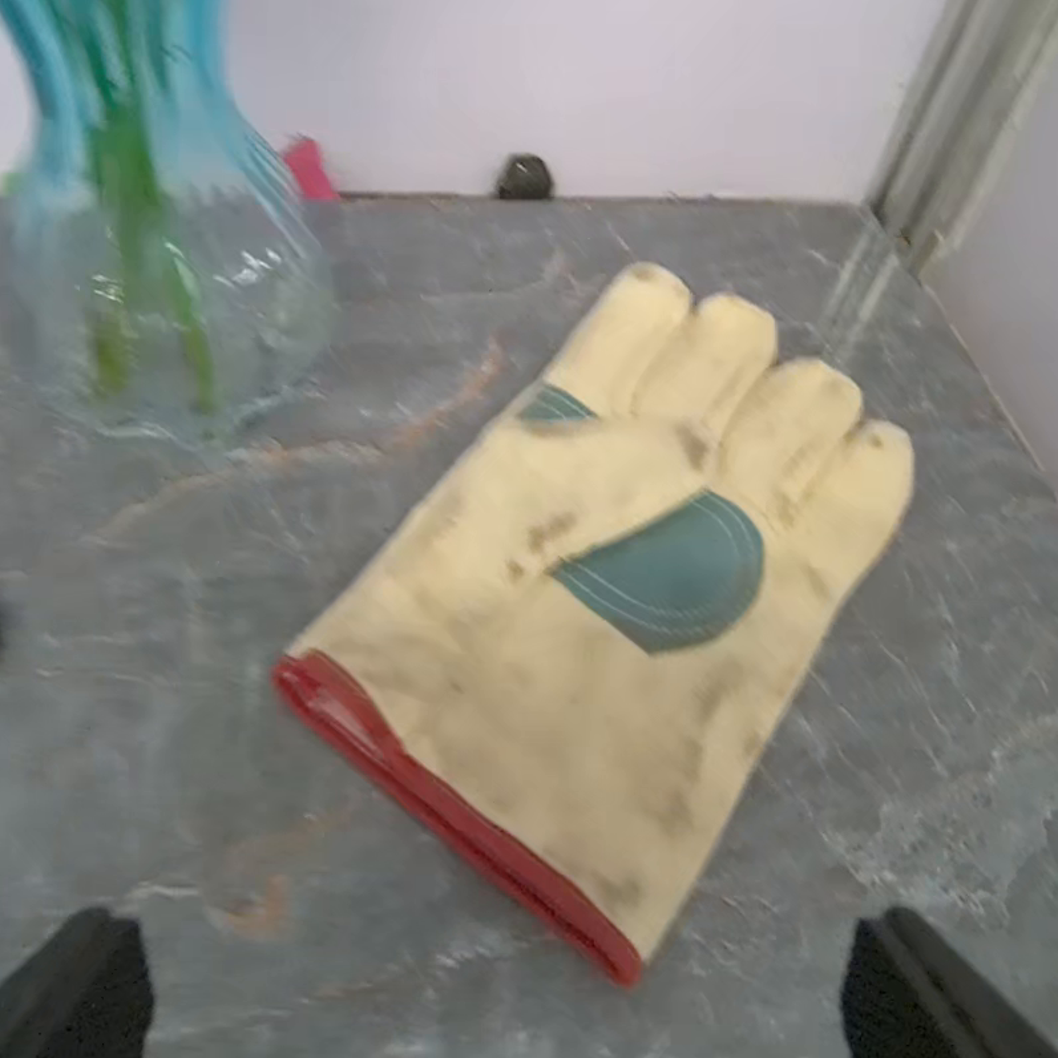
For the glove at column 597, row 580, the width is 12.9 cm.
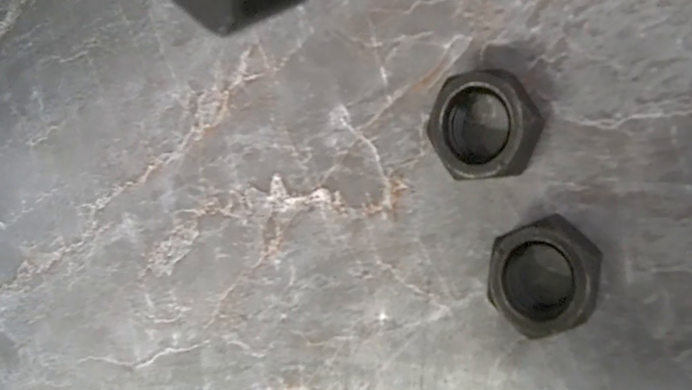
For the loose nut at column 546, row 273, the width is 2.3 cm.
